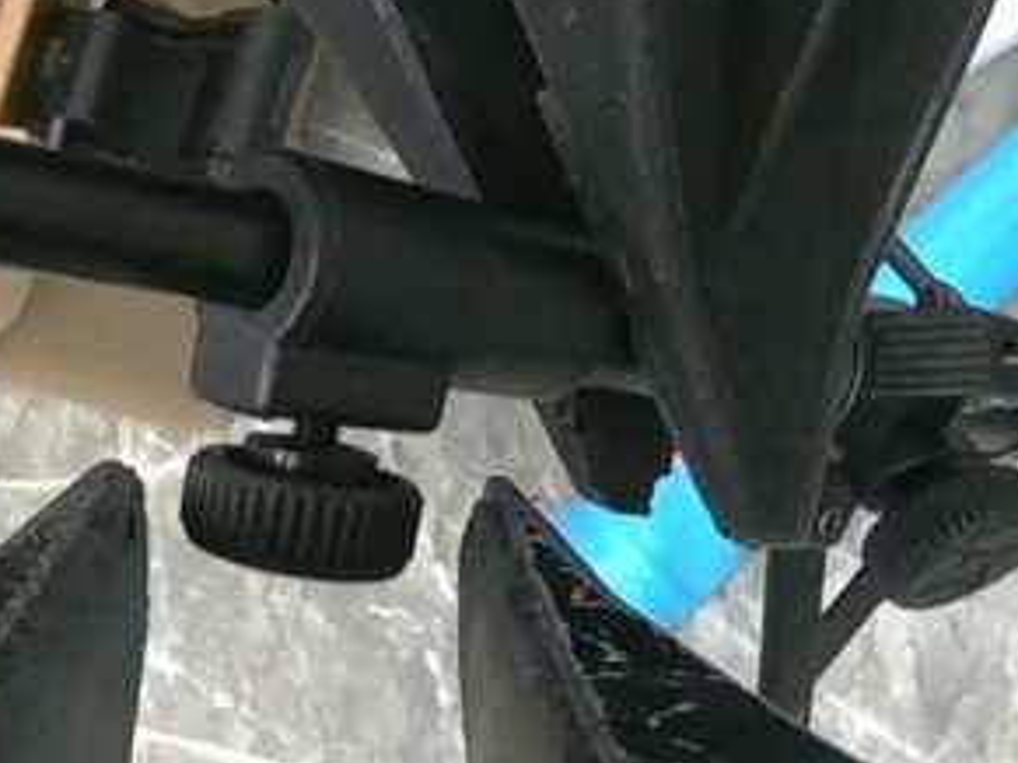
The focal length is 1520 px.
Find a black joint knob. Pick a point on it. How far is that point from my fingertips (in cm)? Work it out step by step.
Where the fingertips would meet: pixel (308, 502), depth ≈ 14.9 cm
Black joint knob: pixel (295, 505), depth ≈ 13.4 cm
Forward = object depth - fingertip depth = 13.4 - 14.9 = -1.5 cm
Right of the fingertips ≈ -0.1 cm
Down from the fingertips ≈ -0.1 cm
Distance = √(forward² + right² + down²) = √((-1.5)² + (-0.1)² + (-0.1)²) = 1.5 cm
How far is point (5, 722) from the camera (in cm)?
8.8
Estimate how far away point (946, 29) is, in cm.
16.1
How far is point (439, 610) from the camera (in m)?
0.466
